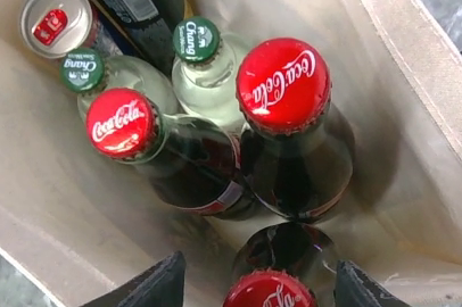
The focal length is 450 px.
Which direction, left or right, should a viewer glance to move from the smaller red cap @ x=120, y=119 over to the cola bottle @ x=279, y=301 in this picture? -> Right.
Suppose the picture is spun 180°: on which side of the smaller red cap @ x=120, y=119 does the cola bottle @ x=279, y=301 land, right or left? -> Left.
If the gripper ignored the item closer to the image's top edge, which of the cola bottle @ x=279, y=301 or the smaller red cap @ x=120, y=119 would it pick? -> The cola bottle.
